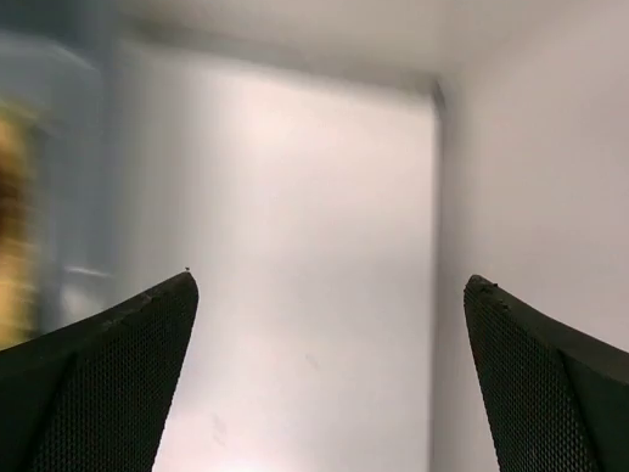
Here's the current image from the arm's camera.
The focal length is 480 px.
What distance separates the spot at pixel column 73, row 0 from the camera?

About 14.6 in.

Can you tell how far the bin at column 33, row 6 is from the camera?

Approximately 15.7 in.

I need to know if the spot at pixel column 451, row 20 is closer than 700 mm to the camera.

Yes

